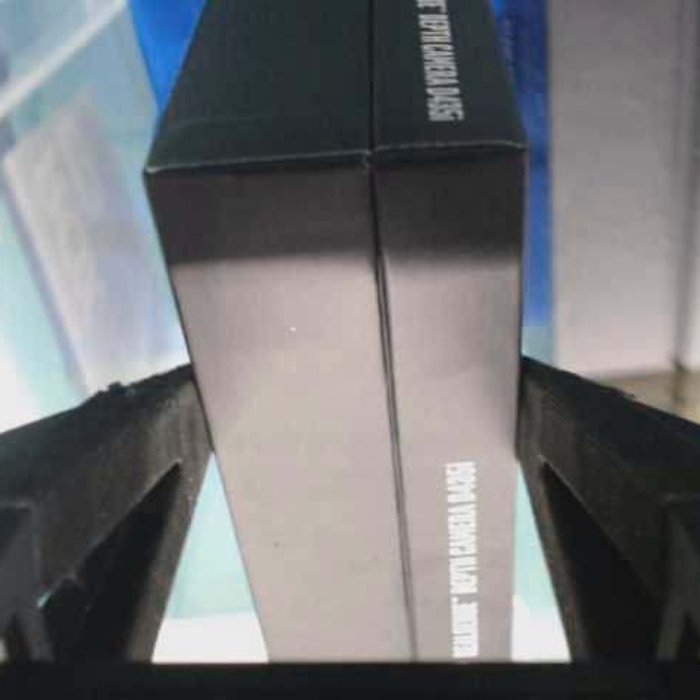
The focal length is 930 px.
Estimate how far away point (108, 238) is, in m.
0.255
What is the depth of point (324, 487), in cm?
15.7
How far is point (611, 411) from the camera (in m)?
0.126
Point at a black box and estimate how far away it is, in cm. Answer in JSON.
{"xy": [334, 171], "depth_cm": 11.8}
